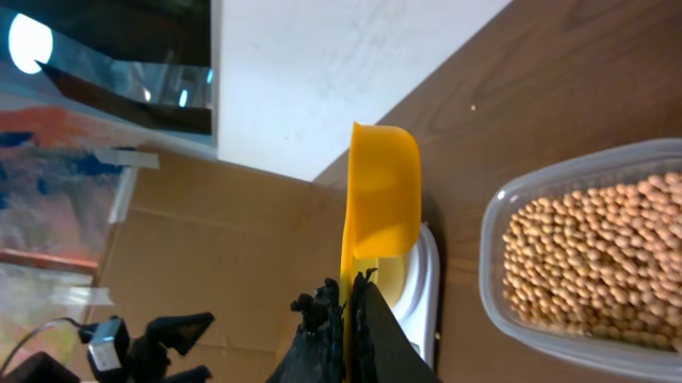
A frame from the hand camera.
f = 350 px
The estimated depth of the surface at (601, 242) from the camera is 8.7 inches.
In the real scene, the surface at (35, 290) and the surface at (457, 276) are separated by 47.2 inches, point to point.
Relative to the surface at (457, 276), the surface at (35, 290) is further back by 23.2 inches.
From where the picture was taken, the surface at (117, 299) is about 41.6 inches away.
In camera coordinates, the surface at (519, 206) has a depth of 10.5 inches.
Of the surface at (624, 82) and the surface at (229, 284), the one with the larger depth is the surface at (229, 284).
